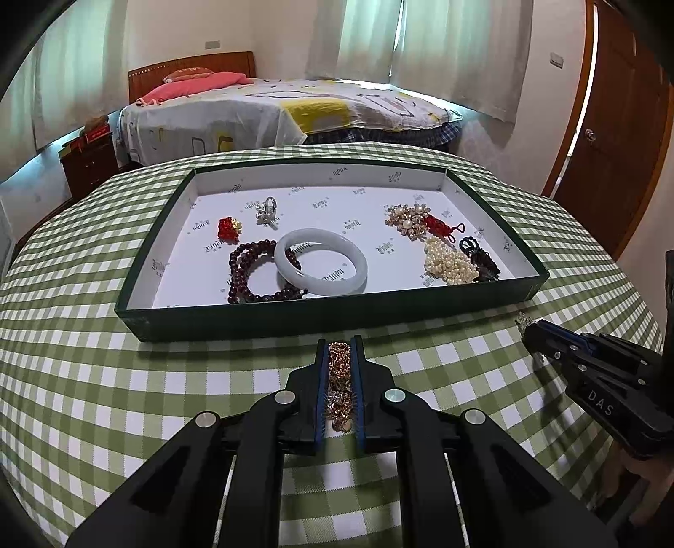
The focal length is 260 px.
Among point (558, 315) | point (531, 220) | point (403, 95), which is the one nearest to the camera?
point (558, 315)

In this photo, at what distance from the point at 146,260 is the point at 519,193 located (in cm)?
60.8

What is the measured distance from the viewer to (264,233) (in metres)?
0.22

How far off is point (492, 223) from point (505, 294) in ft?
0.35

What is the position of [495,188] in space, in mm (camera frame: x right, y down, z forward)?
(289, -174, 398)

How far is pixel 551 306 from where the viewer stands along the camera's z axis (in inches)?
7.81

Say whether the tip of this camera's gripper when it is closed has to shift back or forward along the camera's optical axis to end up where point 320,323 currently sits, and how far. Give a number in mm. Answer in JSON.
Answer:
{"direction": "forward", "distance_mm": 19}

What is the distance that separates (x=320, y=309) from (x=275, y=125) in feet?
1.65

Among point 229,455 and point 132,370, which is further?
point 132,370

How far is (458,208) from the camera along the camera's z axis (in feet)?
0.98

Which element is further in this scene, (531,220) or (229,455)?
(531,220)

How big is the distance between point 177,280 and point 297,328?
10.8 cm

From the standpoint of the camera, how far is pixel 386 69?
4.443 feet

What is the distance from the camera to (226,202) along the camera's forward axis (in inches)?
10.09

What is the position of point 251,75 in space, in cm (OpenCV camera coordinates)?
(-93.6, -215.4, 193.8)

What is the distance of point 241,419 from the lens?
0.07 metres

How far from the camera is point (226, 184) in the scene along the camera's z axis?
0.27m

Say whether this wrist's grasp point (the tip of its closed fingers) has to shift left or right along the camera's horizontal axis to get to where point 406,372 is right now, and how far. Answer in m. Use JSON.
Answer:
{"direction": "right", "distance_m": 0.040}

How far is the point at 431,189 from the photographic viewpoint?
0.33 metres

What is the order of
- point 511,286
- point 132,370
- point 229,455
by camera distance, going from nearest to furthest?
point 229,455
point 132,370
point 511,286

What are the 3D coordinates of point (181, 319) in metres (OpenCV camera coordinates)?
(-0.088, 0.021, 0.122)

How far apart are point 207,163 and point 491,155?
1.71m

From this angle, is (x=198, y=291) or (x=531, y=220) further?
(x=531, y=220)

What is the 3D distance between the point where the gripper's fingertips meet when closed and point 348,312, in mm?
24

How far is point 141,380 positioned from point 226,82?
223.0 centimetres

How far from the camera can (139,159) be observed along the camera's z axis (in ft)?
3.69

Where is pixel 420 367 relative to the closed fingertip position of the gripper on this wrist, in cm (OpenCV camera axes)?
(4.9, 1.8, 1.8)
